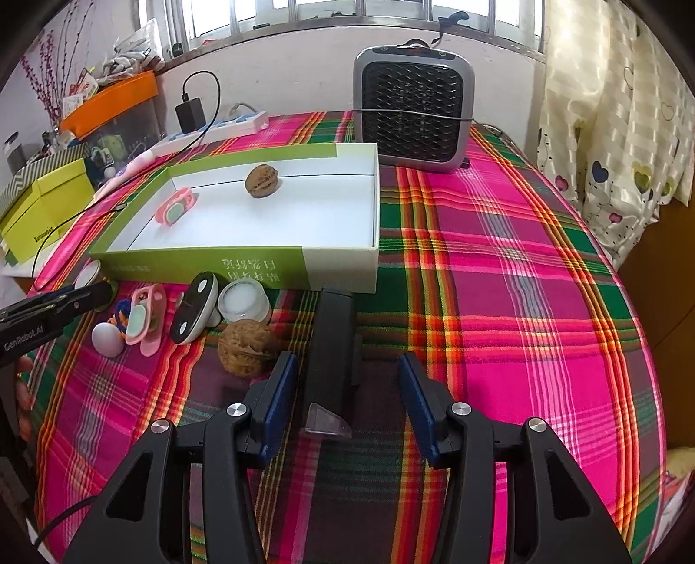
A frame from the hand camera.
Relative to the camera, the spot at <137, 184> sits at a depth of 317 millimetres.
From the viewpoint of this photo, the spot at <336, 125> is 373 millimetres away.
The direct distance between the spot at <509, 308> and the spot at <336, 125> works out to 380 millimetres.
The distance between the lens and the spot at <551, 249> is 175 millimetres.
The distance between the camera and the spot at <330, 73> comes out to 423 millimetres.
As the crow flies, the spot at <343, 494> to the spot at <330, 73> is 639 millimetres.
From the look of it, the spot at <474, 254> is 171 millimetres from the camera.
